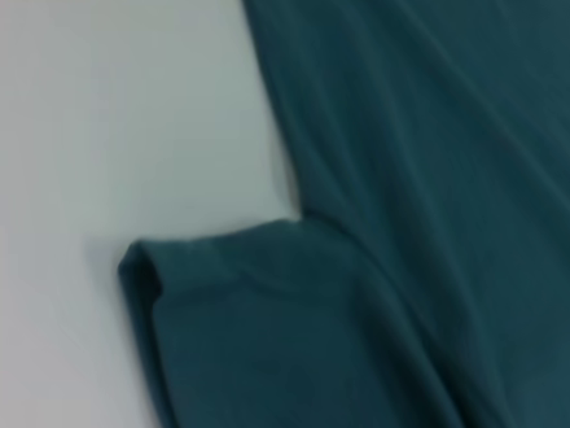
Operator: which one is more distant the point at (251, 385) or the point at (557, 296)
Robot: Probably the point at (557, 296).
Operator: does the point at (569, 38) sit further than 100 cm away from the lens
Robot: No.
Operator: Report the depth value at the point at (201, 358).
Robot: The camera is 22.0 cm from the point at (201, 358).
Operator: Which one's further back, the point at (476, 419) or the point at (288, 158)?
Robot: The point at (288, 158), by depth.
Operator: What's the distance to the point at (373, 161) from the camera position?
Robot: The depth is 30.7 cm.
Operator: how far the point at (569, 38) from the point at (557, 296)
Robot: I'd say 23.0 cm.
